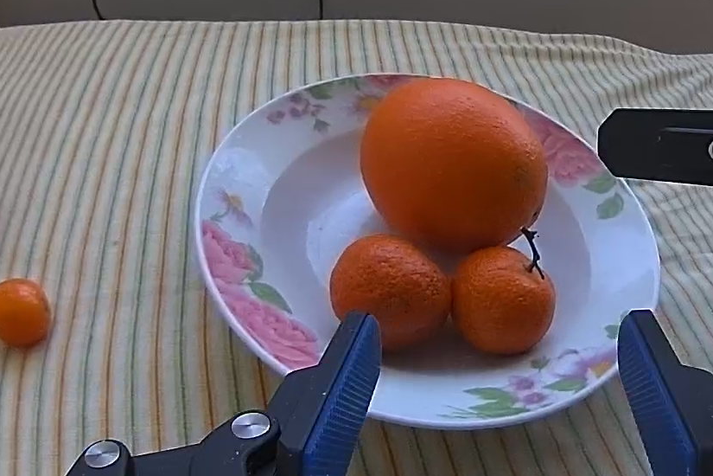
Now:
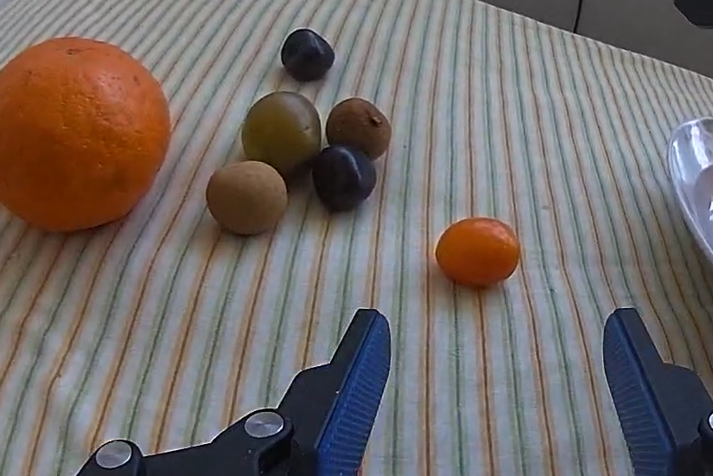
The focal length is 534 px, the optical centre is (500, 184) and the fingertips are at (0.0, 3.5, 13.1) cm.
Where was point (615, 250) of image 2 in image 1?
[180, 276]
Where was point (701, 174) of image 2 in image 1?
[300, 158]
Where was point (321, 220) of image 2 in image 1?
out of view
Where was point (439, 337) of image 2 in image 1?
out of view
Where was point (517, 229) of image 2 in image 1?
[80, 276]
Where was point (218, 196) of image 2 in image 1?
out of view
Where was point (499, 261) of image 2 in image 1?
[21, 321]
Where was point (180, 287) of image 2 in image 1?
out of view
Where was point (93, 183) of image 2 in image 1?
out of view
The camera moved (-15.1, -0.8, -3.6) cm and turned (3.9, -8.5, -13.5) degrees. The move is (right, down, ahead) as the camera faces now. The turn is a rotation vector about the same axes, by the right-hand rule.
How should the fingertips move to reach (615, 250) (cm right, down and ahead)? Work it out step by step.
Match in image 1: (180, 276)
Lens distortion: too large to triangulate
Estimated depth ~ 22.5 cm
Right of the camera ~ 5.0 cm
Down from the camera ~ 2.8 cm
From the fingertips = (right, down, depth) - fingertips = (5.0, 2.8, 22.5) - (0.0, 3.5, 13.1) = (5.0, -0.7, 9.4) cm
Between the fingers? no
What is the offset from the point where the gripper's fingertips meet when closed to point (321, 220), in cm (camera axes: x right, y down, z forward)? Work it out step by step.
Match in image 1: out of view, so can't triangulate
Estimated depth ~ 18.2 cm
Right of the camera ~ -6.4 cm
Down from the camera ~ 1.3 cm
From the fingertips = (right, down, depth) - fingertips = (-6.4, 1.3, 18.2) - (0.0, 3.5, 13.1) = (-6.4, -2.2, 5.1) cm
Between the fingers? no
